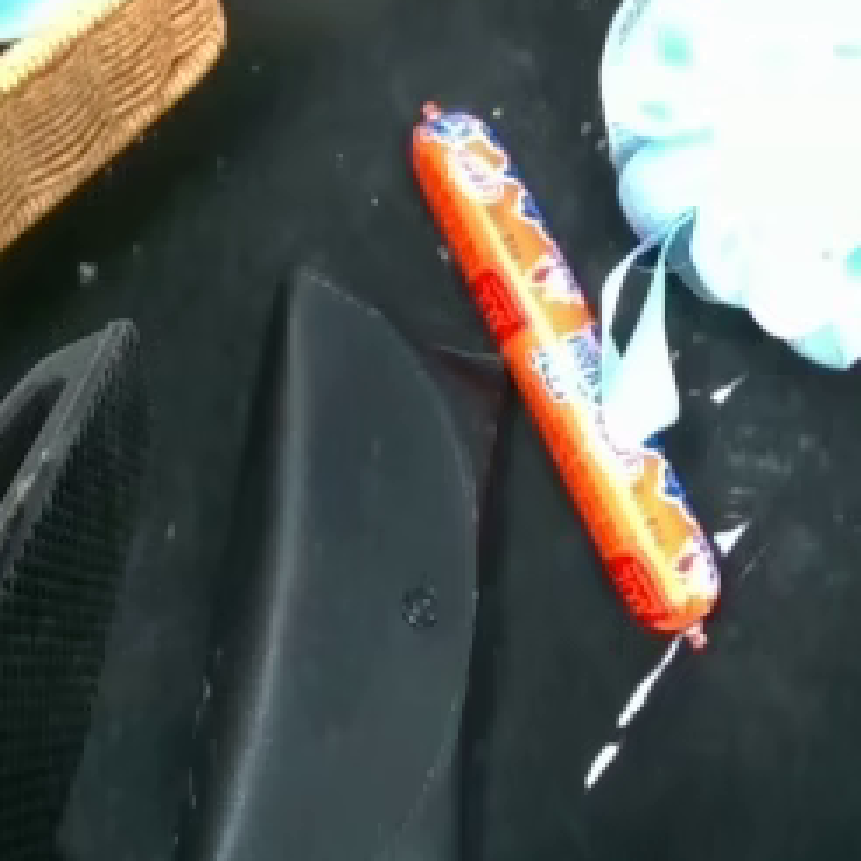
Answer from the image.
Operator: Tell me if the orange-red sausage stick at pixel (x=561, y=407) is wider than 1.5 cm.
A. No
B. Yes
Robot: B
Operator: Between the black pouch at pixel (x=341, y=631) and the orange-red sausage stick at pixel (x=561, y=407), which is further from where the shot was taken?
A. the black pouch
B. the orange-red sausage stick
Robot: B
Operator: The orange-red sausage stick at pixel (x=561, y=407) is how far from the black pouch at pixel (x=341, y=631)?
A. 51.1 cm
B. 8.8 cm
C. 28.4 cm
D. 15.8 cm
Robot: B
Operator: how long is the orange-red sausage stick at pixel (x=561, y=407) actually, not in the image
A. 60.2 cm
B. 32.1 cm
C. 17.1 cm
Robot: C
